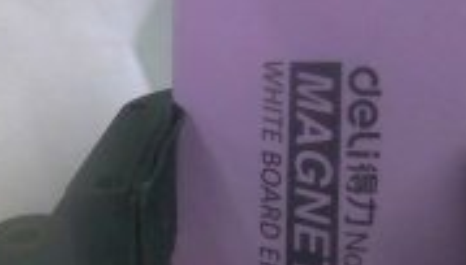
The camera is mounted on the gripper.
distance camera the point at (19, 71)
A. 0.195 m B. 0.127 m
A
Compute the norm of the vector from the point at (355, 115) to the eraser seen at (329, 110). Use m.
0.004 m.
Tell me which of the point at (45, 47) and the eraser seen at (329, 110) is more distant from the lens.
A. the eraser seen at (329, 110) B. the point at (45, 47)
B
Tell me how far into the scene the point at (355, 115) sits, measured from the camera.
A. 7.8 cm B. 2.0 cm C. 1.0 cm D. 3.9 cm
A
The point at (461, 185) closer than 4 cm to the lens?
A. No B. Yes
A
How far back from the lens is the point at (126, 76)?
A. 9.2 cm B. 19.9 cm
B
